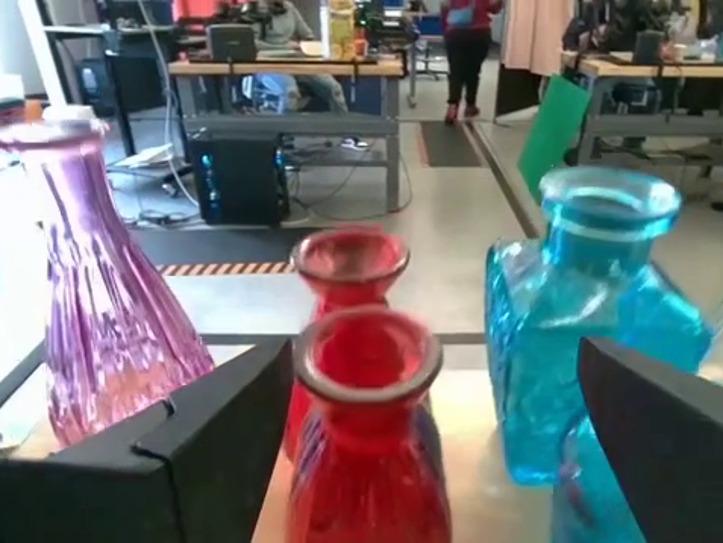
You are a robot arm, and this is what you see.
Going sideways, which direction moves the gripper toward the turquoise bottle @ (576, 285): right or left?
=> right
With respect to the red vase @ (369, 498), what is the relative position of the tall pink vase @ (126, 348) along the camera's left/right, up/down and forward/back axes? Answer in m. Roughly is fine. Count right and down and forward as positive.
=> (-0.10, -0.03, +0.06)
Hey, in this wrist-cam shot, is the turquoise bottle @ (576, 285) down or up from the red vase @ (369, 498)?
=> up
